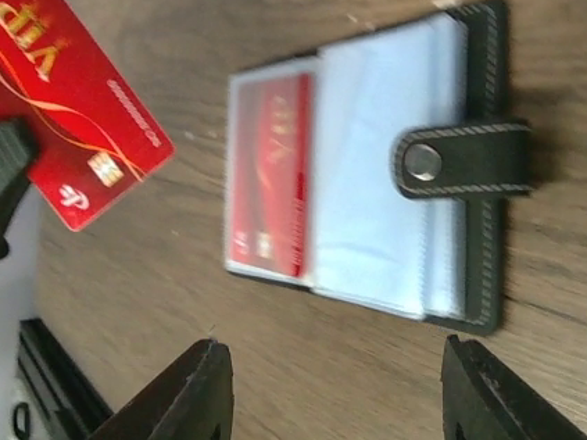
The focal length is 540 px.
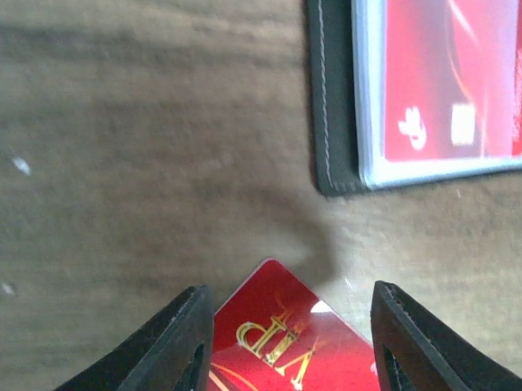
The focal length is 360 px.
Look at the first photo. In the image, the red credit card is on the left.
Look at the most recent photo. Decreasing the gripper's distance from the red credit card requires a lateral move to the right.
